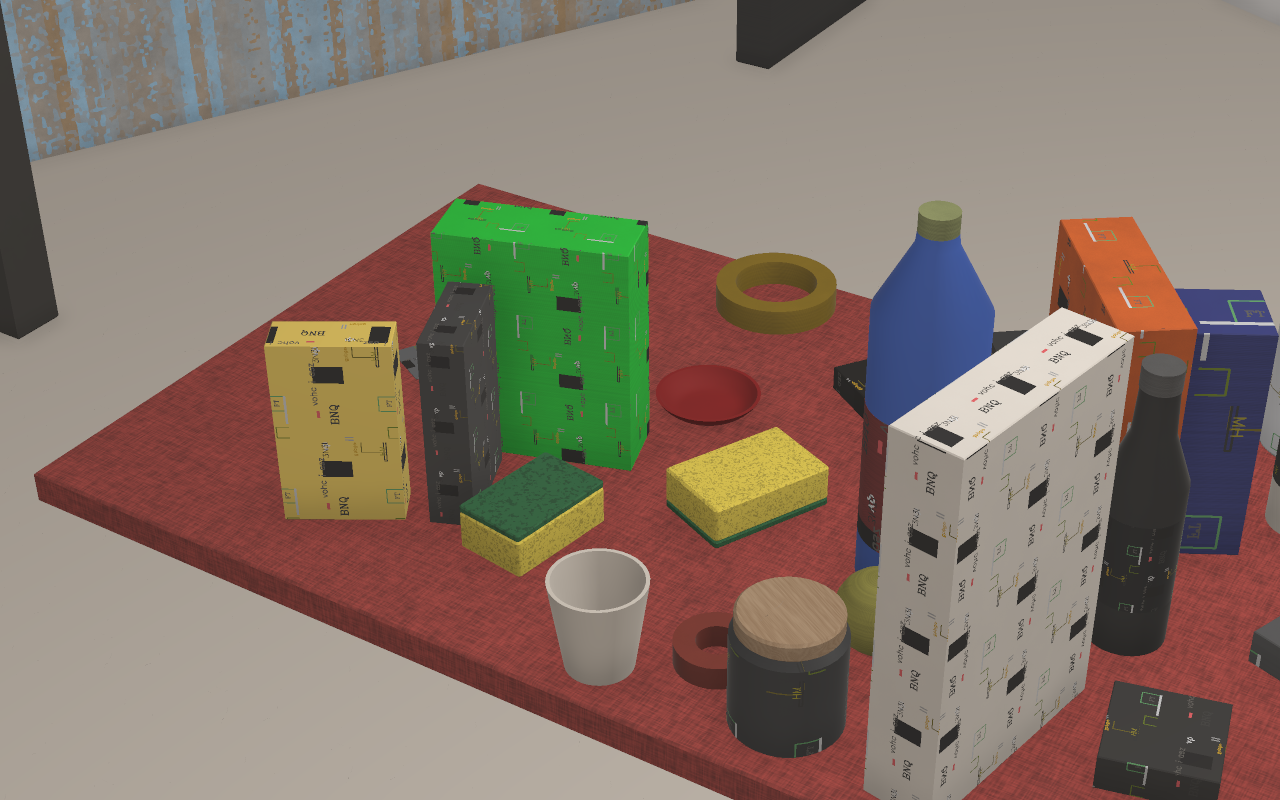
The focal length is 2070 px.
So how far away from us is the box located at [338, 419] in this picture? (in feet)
5.3
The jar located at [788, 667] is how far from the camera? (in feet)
4.5
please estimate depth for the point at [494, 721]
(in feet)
9.0
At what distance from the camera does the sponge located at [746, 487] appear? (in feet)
5.3
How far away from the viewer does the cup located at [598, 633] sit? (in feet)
4.7
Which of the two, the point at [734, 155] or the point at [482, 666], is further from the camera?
point at [734, 155]
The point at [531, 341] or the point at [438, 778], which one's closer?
point at [531, 341]
